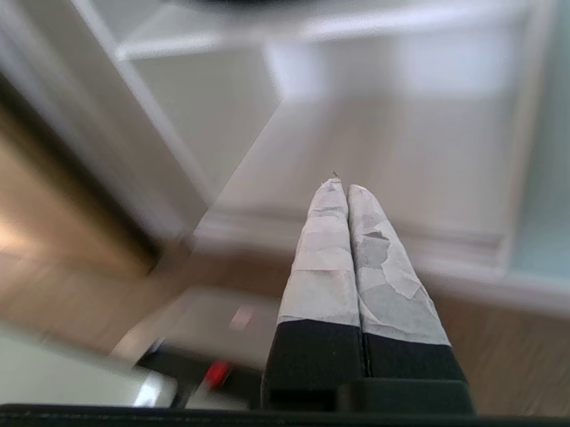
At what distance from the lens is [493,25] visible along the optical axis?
0.78m

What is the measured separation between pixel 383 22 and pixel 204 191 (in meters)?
0.73

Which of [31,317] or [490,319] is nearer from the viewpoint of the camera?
[490,319]

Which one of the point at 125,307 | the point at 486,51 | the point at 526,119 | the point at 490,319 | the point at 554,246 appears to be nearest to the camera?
the point at 526,119

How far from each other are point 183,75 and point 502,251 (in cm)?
78.1

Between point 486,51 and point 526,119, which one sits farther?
point 486,51

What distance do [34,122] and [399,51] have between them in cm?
86.5

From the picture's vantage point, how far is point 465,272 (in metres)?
0.74

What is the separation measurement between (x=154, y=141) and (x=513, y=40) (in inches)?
33.21

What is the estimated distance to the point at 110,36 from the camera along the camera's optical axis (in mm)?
752

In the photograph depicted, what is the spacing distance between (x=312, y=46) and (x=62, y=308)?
102.1cm

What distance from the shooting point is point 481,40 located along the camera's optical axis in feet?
2.79

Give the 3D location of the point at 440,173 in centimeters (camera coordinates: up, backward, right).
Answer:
(9.4, -87.5, 36.6)

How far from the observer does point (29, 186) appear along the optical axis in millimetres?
851

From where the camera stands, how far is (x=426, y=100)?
102.3 centimetres

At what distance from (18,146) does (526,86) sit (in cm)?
86.0

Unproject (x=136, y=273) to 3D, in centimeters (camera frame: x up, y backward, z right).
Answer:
(-16.4, -107.5, -40.4)

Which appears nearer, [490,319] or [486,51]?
[490,319]

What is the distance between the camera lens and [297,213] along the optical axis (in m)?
0.97

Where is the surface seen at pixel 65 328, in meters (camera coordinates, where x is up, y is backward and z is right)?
(-0.314, -1.074, -0.594)

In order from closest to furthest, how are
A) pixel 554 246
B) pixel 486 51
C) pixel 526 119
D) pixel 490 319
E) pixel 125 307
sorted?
1. pixel 526 119
2. pixel 554 246
3. pixel 490 319
4. pixel 486 51
5. pixel 125 307

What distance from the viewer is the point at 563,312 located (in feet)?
2.27

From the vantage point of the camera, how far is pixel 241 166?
115.1 centimetres
